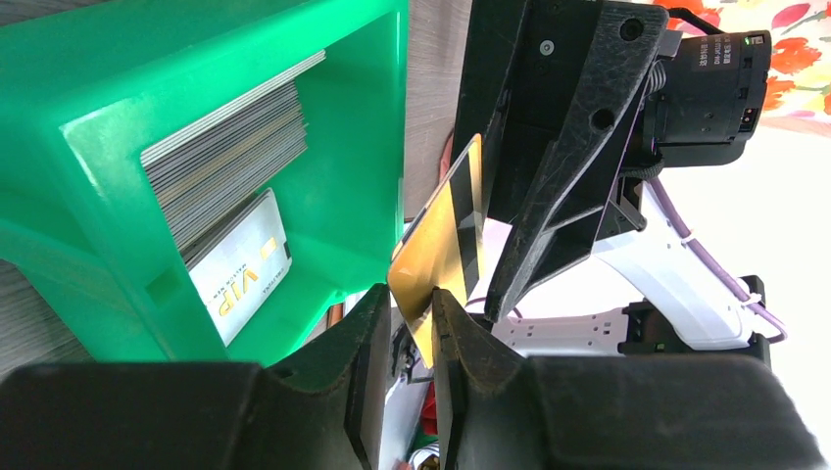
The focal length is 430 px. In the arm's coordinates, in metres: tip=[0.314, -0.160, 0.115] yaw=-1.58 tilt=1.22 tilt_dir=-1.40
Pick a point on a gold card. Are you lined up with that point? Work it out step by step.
Gold card: pixel (440, 254)
Spot straight below the gripper: (208, 232)
Error right in the image ≈ 0.000 m
Error up in the image ≈ 0.020 m, ignoring height (the point only appears below the landing spot because of the viewpoint)
Image right, in the arm's axes = (cos(yaw), sin(yaw)) = (cos(-1.58), sin(-1.58)) = (-0.009, -1.000)
Image up, in the arm's axes = (-sin(yaw), cos(yaw)) = (1.000, -0.009)
Move = error right × image right + error up × image up = 0.000 × (-0.009, -1.000) + 0.020 × (1.000, -0.009) = (0.020, 0.000) m
New position = tip + move = (0.314, -0.160) + (0.020, 0.000) = (0.334, -0.160) m
Length of the move = √(0.020² + 0.000²) = 0.02000 m
Lined up (within 0.02 m)? 0.02000 ≥ 0.02, so no
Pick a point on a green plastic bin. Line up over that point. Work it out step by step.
Green plastic bin: pixel (120, 68)
Spot straight below the gripper: (208, 232)
Error right in the image ≈ -0.048 m
Error up in the image ≈ 0.089 m
Image right, in the arm's axes = (cos(yaw), sin(yaw)) = (cos(-1.58), sin(-1.58)) = (-0.009, -1.000)
Image up, in the arm's axes = (-sin(yaw), cos(yaw)) = (1.000, -0.009)
Move = error right × image right + error up × image up = -0.048 × (-0.009, -1.000) + 0.089 × (1.000, -0.009) = (0.089, 0.047) m
New position = tip + move = (0.314, -0.160) + (0.089, 0.047) = (0.403, -0.113) m
Length of the move = √(0.089² + 0.047²) = 0.101 m
Already lined up (within 0.02 m)? 0.101 ≥ 0.02, so no
